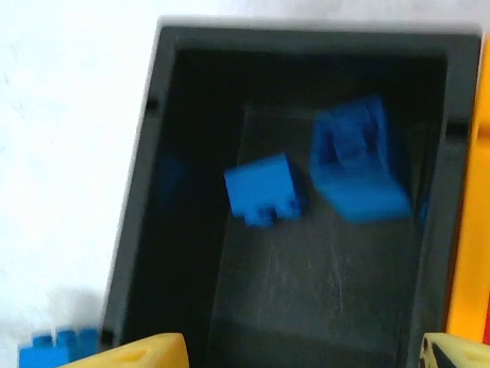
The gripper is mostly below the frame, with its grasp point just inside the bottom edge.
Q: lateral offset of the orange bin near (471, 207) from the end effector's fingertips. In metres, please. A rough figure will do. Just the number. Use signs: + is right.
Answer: 0.05
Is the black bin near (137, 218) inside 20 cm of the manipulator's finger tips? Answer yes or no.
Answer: Yes.
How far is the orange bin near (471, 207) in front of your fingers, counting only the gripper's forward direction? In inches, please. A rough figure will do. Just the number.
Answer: 2
